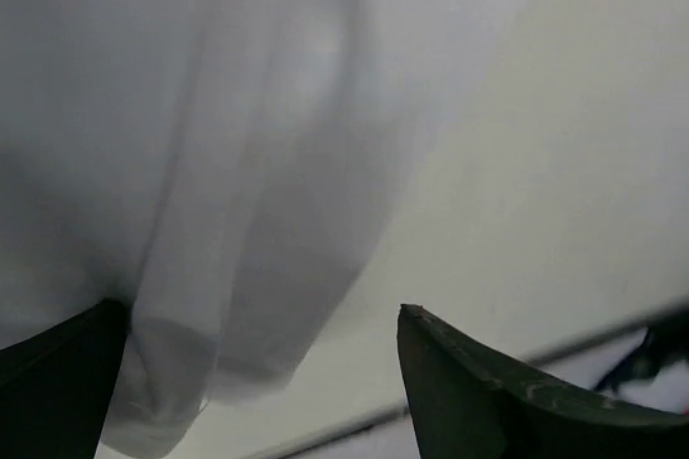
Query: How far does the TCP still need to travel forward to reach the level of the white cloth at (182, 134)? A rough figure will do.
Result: Approx. 2 centimetres.
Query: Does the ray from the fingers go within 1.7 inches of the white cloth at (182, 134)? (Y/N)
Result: N.
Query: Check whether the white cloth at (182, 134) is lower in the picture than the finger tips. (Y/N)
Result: N.
